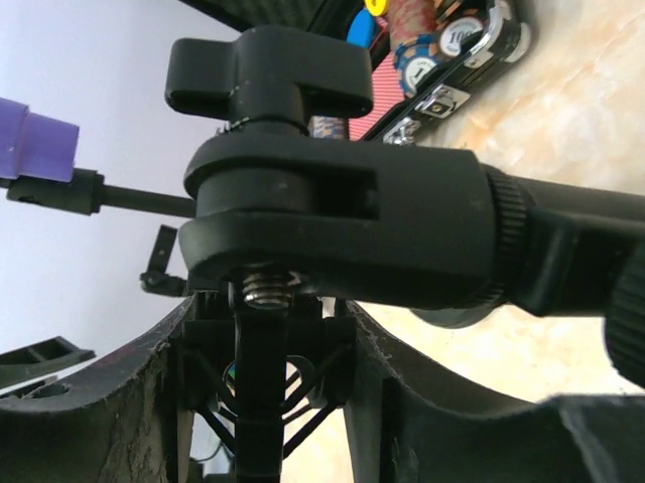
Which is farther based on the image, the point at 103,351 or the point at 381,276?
the point at 103,351

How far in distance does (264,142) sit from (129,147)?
77.5 cm

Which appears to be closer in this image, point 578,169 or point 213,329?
point 213,329

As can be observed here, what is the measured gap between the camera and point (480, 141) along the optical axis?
0.303 metres

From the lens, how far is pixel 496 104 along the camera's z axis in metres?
0.294

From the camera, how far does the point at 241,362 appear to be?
102mm

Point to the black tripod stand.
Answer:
[330,215]

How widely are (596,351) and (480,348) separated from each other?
0.073m

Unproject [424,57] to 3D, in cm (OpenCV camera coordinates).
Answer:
(7.2, -13.1, 31.7)

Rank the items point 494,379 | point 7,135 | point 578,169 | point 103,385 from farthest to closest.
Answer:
point 494,379
point 578,169
point 7,135
point 103,385

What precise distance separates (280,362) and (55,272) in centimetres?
79.7

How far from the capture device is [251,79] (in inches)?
4.04

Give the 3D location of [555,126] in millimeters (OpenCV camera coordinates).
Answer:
(128, -64, 251)

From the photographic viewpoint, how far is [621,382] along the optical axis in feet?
0.659

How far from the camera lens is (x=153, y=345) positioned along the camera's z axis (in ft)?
0.309

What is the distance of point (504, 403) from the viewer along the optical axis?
6.9 cm

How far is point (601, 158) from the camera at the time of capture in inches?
8.85

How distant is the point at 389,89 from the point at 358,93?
0.285m
